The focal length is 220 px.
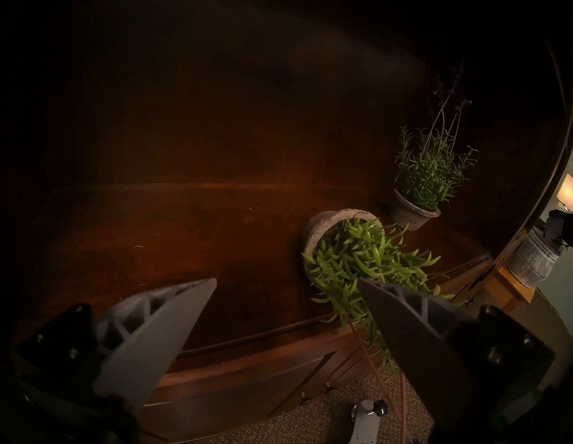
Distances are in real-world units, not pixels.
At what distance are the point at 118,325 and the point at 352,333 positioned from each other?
24.0 cm

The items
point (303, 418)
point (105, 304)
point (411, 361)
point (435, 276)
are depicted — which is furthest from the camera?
point (303, 418)

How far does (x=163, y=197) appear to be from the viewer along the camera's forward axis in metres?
0.321

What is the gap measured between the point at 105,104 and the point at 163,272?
0.245 m

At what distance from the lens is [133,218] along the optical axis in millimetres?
270

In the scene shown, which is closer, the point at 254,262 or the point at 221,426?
the point at 254,262

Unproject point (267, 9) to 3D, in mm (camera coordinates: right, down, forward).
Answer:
(-25, -294, 248)

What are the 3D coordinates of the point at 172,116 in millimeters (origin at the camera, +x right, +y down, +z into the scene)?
(-166, -155, 295)

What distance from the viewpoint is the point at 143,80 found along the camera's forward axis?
24.9cm

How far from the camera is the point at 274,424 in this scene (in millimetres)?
669

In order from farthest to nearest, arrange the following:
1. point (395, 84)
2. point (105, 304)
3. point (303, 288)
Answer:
point (395, 84), point (303, 288), point (105, 304)

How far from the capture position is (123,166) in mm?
306

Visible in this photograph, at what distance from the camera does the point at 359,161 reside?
491mm

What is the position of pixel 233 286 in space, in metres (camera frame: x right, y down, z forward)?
(-0.056, 0.067, 0.228)

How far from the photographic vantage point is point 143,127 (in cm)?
28.7

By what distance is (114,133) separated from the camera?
27.3 cm

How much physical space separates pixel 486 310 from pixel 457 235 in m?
0.531

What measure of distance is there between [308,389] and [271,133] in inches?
19.49

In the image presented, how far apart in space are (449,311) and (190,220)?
0.297 metres

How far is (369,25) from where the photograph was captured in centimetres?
30.6

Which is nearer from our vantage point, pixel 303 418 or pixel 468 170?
pixel 468 170

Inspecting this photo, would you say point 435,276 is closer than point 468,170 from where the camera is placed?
Yes

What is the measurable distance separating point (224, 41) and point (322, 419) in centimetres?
110.9
